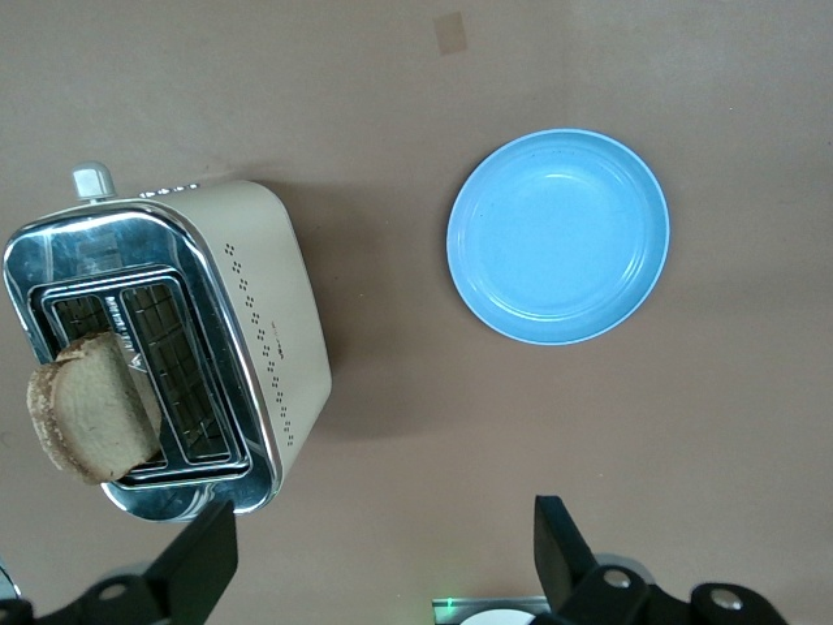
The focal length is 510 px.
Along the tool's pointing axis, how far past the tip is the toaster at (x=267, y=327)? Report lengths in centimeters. 22.9 centimeters
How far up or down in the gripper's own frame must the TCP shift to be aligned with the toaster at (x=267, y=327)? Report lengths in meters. up: 0.035 meters
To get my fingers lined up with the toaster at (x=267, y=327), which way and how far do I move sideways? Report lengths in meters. left: 0.108 meters
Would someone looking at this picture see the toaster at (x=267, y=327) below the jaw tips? no
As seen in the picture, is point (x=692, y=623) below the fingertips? yes
